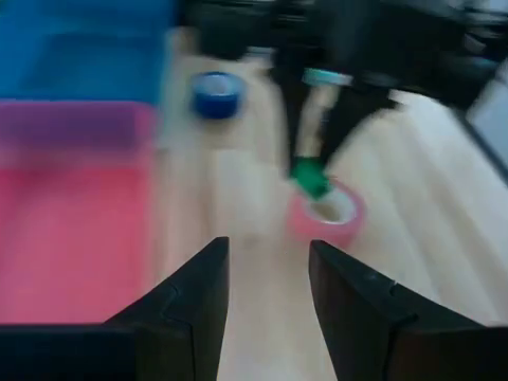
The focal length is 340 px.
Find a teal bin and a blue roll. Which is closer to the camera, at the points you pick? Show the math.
Teal bin: at (56, 64), depth ≈ 42.4 cm
Blue roll: at (214, 94), depth ≈ 37.5 cm
Depths: 37.5 < 42.4
Answer: blue roll
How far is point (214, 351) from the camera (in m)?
0.081
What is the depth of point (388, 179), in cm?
35.3
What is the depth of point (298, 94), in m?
0.213
